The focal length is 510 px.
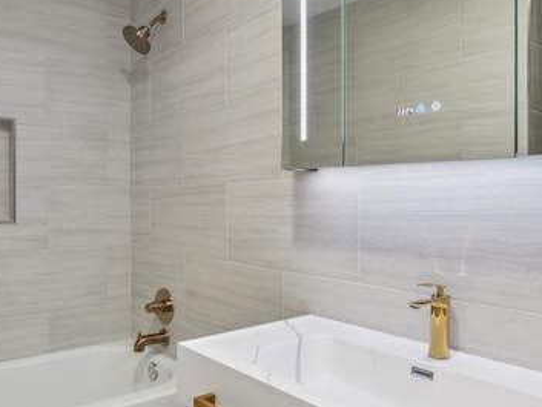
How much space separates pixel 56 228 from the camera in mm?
2376

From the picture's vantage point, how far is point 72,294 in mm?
2436

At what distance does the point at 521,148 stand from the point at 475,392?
54cm

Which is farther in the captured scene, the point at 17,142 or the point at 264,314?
the point at 17,142

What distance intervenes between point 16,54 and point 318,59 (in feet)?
4.96

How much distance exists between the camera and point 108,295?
2.56 m

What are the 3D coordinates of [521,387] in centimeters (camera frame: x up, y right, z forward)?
(-37, 50, 110)

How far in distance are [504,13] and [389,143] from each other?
39 centimetres

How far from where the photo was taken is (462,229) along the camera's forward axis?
1308 mm

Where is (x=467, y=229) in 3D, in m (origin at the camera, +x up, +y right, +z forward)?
(-0.06, 0.47, 1.30)

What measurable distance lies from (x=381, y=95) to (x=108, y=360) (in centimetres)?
188

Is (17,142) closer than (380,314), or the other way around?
(380,314)

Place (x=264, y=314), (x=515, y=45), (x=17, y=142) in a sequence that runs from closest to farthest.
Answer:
(x=515, y=45) < (x=264, y=314) < (x=17, y=142)

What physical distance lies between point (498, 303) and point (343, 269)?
1.46 feet

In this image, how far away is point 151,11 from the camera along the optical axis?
97.7 inches

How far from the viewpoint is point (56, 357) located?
234cm

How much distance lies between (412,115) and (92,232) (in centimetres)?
175

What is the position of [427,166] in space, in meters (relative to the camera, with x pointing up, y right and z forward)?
(0.10, 0.40, 1.38)

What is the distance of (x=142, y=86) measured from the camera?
2.55 meters

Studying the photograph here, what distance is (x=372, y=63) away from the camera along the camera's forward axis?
56.9 inches

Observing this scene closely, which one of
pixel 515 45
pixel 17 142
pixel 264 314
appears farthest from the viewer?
pixel 17 142

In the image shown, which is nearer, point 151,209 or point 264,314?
point 264,314

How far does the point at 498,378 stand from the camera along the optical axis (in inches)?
45.2
